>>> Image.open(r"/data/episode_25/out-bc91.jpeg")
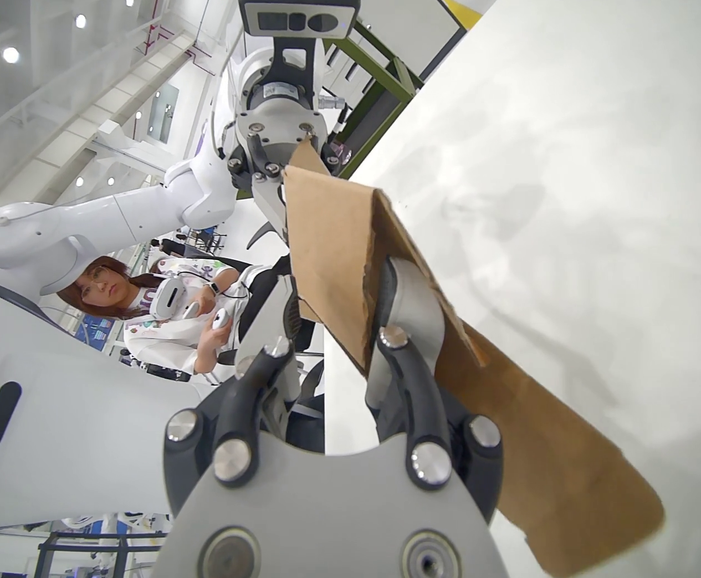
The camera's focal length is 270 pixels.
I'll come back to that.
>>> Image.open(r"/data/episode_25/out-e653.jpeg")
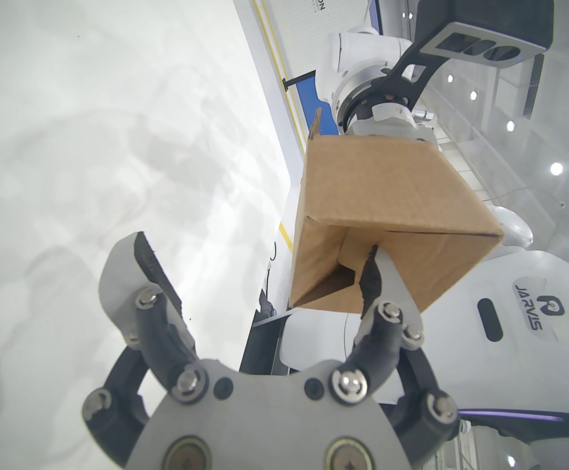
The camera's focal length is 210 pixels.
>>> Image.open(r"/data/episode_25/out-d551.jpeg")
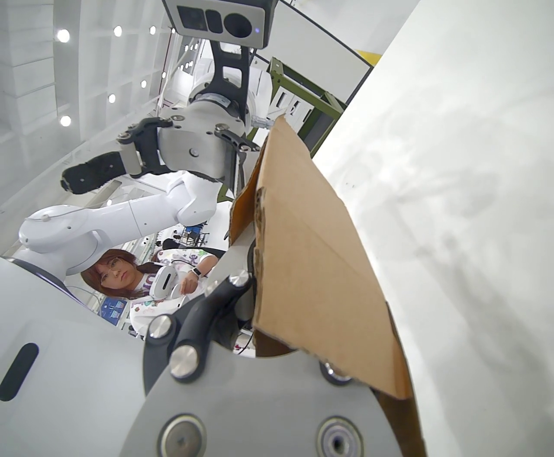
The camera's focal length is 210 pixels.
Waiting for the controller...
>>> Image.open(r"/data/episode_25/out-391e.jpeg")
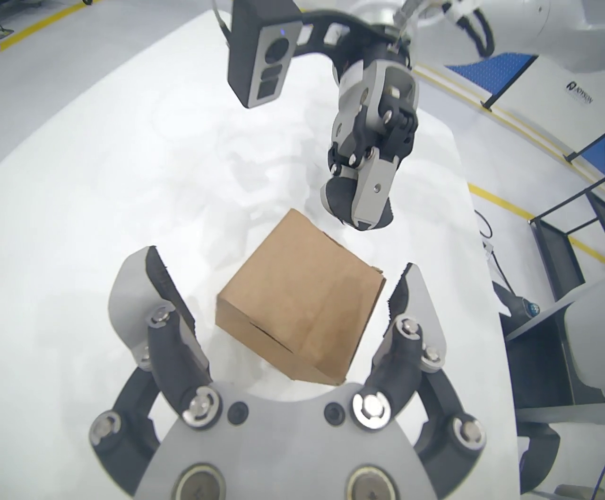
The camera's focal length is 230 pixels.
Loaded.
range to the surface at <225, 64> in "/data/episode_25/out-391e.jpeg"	349 millimetres
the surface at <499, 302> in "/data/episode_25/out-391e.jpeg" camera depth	645 millimetres
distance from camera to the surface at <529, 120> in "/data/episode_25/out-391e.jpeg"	2309 millimetres
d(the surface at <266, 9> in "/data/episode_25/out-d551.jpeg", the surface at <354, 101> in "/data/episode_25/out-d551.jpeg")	424 millimetres
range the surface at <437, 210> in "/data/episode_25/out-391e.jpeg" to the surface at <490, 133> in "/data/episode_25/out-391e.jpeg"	2730 millimetres
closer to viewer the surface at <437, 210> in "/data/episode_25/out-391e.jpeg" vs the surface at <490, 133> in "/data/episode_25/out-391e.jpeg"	the surface at <437, 210> in "/data/episode_25/out-391e.jpeg"
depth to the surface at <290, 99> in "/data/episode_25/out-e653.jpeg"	2783 millimetres
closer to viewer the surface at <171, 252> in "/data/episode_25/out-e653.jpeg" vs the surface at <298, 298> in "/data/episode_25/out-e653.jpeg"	the surface at <298, 298> in "/data/episode_25/out-e653.jpeg"
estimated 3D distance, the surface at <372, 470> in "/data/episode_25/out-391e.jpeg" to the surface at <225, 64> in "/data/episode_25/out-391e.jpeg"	480 millimetres
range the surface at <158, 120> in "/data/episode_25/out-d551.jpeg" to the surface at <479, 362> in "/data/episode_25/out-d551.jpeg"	333 millimetres
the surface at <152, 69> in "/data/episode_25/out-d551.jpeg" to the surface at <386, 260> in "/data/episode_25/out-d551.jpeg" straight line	7230 millimetres
